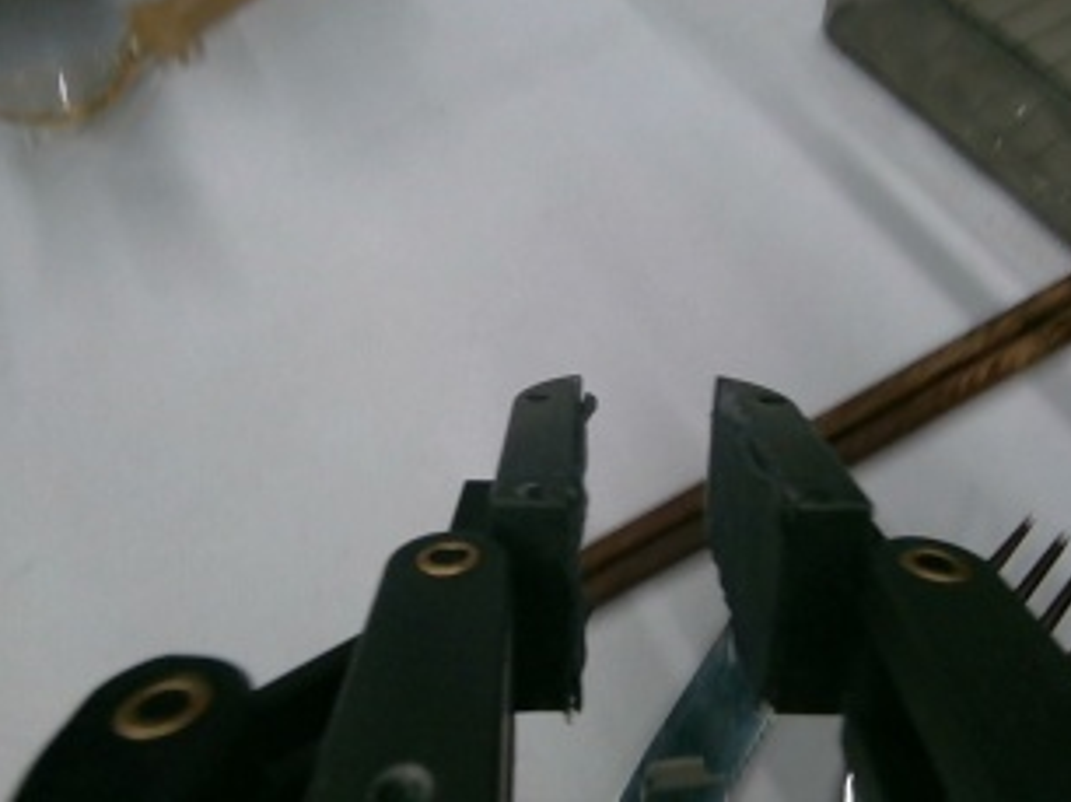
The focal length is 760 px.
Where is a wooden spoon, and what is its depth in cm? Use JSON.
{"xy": [131, 47], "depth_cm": 23.2}
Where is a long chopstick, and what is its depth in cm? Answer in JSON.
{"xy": [883, 404], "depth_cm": 15.1}
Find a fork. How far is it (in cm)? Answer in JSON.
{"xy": [1062, 597], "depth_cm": 13.5}
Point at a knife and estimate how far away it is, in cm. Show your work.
Location: (694, 737)
Edge pixels: (672, 714), (746, 761)
Size in pixels = √((746 - 672)² + (761 - 714)²) = 88 px
Physical size ≈ 1.4 cm
Depth = focal length · physical size / size in pixels = 760 · 1.4 / 88 = 12.1 cm
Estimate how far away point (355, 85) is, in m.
0.22
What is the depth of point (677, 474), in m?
0.16
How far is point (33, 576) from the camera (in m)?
0.16
